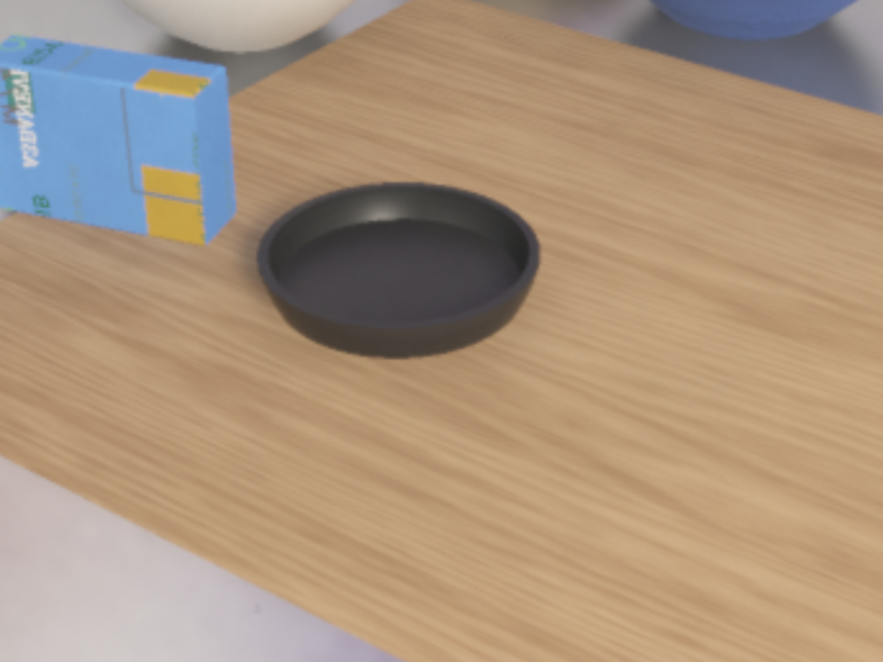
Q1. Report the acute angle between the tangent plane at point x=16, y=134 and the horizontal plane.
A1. Approx. 90°.

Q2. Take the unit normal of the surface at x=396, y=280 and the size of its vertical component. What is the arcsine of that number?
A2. Approx. 90°.

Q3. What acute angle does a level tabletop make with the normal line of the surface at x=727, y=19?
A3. Approx. 45°.

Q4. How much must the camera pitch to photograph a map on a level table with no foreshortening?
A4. Approx. 56°.

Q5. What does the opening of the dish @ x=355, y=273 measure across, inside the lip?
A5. Approx. 2.2 in.

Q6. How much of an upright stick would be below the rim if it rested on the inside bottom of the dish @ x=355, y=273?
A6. Approx. 0.3 in.

